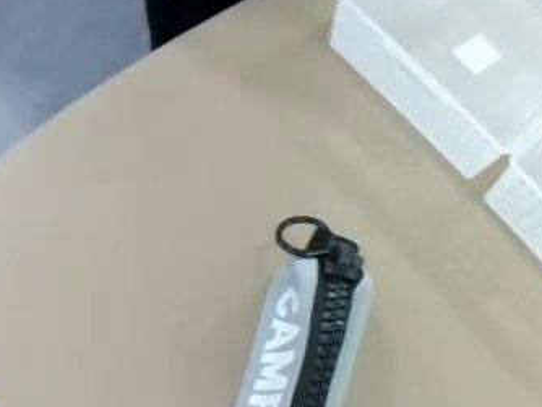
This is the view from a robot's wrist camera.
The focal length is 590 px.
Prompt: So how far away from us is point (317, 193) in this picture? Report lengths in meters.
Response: 0.497m

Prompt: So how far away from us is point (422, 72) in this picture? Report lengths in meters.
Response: 0.480m

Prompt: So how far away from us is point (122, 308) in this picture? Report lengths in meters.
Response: 0.433m

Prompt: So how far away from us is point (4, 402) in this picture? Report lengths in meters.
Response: 0.388m

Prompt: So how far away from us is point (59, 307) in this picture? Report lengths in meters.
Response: 0.426m

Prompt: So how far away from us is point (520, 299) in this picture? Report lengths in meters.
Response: 0.486m

